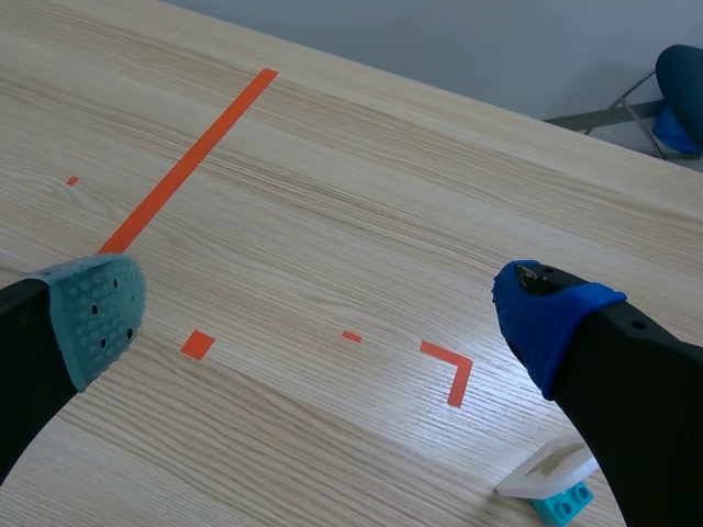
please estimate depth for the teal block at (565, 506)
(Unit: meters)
approx. 0.27 m
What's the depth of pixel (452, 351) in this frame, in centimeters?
approx. 35 cm
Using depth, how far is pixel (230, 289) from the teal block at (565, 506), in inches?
approx. 11 in
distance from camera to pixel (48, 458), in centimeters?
approx. 28 cm
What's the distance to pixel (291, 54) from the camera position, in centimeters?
approx. 53 cm
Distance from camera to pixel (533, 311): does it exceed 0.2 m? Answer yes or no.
no
